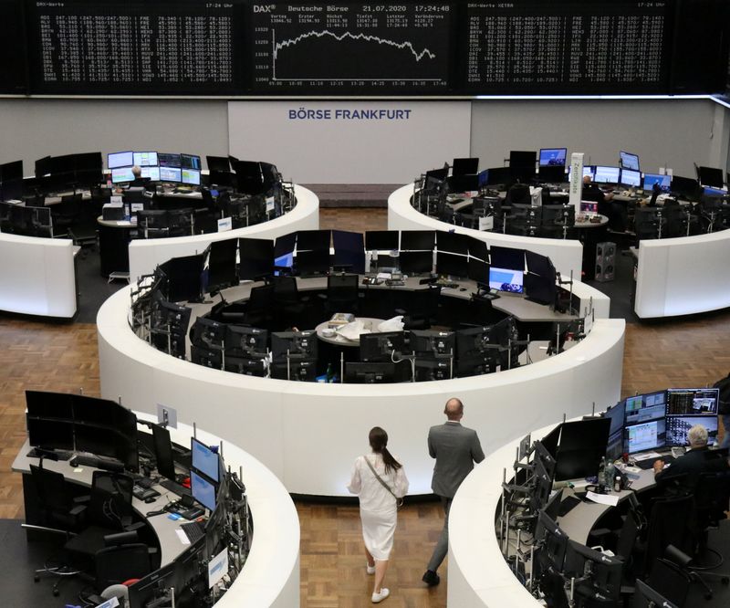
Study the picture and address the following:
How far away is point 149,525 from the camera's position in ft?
23.3

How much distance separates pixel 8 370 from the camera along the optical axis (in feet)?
36.6

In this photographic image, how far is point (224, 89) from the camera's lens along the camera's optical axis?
1717cm

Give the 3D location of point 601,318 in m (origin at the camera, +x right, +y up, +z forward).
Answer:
(2.22, -0.13, 10.40)

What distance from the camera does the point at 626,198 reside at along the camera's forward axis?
15.6 metres

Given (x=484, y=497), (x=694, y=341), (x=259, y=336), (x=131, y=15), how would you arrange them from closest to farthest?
(x=484, y=497)
(x=259, y=336)
(x=694, y=341)
(x=131, y=15)

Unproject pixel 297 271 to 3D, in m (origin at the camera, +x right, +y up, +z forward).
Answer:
(-0.72, 0.34, 11.78)

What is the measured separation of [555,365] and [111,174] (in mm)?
8775

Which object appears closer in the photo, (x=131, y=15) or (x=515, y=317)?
(x=515, y=317)

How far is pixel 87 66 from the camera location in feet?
55.5

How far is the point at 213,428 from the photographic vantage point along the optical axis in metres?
8.48

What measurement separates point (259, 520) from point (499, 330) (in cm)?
331

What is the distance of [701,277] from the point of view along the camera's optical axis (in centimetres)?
1284

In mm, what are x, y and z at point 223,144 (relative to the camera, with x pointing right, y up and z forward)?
(-2254, 2530, 17641)

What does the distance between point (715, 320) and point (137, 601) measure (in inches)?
359

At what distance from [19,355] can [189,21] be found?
23.5ft

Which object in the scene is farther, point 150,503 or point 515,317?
point 515,317

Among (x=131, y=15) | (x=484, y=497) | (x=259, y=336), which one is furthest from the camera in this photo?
(x=131, y=15)

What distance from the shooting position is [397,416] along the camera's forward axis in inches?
325

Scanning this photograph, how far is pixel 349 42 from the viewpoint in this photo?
17.0m

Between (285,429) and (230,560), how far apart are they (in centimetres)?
212

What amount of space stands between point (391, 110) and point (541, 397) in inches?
379

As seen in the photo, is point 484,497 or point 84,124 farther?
point 84,124
